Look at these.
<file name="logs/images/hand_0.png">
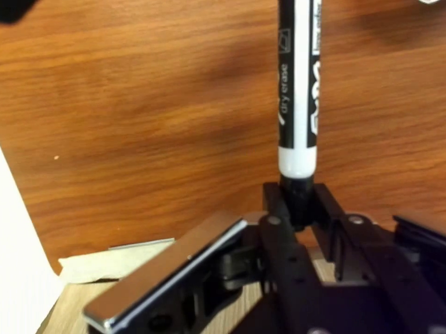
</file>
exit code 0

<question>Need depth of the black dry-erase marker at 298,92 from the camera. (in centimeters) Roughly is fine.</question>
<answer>13 centimetres</answer>
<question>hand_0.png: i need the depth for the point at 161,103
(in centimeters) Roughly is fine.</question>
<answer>21 centimetres</answer>
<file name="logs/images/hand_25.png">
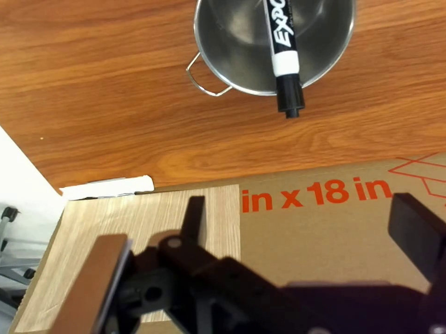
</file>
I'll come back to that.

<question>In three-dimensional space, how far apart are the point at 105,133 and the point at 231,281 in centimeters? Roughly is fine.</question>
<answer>30 centimetres</answer>
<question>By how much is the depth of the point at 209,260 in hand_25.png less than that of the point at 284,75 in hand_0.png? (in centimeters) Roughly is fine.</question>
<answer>3 centimetres</answer>
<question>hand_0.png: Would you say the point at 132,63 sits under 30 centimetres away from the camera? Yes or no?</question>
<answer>yes</answer>
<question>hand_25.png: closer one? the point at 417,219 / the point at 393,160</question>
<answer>the point at 417,219</answer>
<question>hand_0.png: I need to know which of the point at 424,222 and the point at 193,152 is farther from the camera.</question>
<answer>the point at 193,152</answer>
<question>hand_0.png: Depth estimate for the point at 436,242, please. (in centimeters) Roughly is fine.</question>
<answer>11 centimetres</answer>
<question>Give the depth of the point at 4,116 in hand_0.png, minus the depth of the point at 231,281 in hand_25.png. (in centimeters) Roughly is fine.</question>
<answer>13 centimetres</answer>
